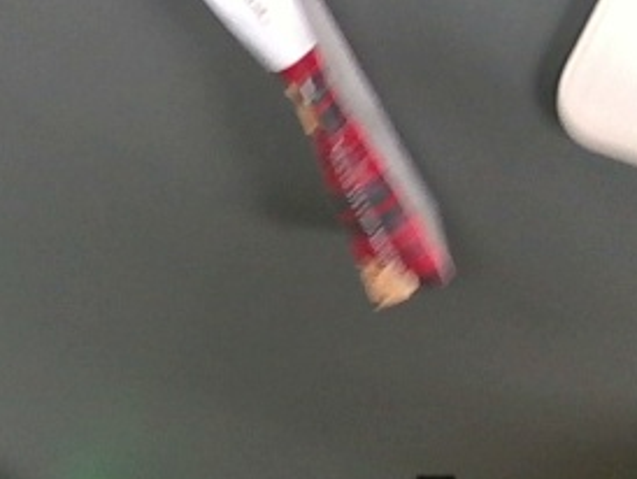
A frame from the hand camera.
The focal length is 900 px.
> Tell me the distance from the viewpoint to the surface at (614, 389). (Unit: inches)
approx. 24.1 inches
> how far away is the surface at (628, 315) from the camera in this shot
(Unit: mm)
approx. 583 millimetres
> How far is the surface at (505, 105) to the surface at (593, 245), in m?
approx. 0.107 metres
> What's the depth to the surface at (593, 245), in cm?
approx. 55.8 centimetres
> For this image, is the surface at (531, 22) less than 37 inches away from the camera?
yes
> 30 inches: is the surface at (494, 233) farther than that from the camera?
no
